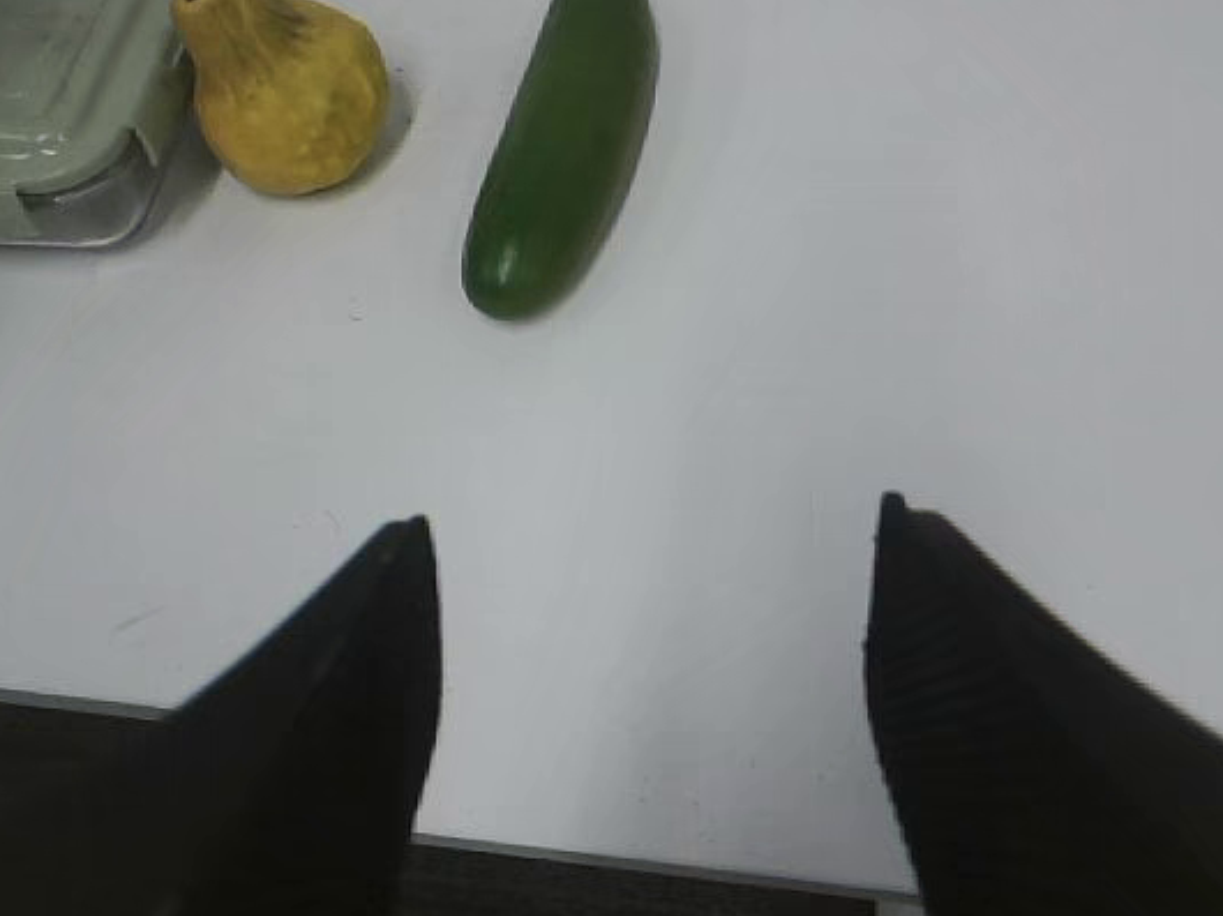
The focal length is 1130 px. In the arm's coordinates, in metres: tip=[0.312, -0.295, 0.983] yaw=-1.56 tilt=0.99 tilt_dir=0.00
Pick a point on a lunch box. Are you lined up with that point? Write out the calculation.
Lunch box: pixel (51, 65)
Going straight down, the gripper lands at: (631, 899)
Error right in the picture ≈ -0.200 m
Error up in the picture ≈ 0.254 m
Picture right, in the arm's axes = (cos(yaw), sin(yaw)) = (cos(-1.56), sin(-1.56)) = (0.011, -1.000)
Picture up, in the arm's axes = (-sin(yaw), cos(yaw)) = (1.000, 0.011)
Move = error right × picture right + error up × picture up = -0.200 × (0.011, -1.000) + 0.254 × (1.000, 0.011) = (0.252, 0.203) m
New position = tip + move = (0.312, -0.295) + (0.252, 0.203) = (0.564, -0.092) m
Distance to move = √(0.252² + 0.203²) = 0.324 m
Lined up (within 0.02 m)? 0.324 ≥ 0.02, so no
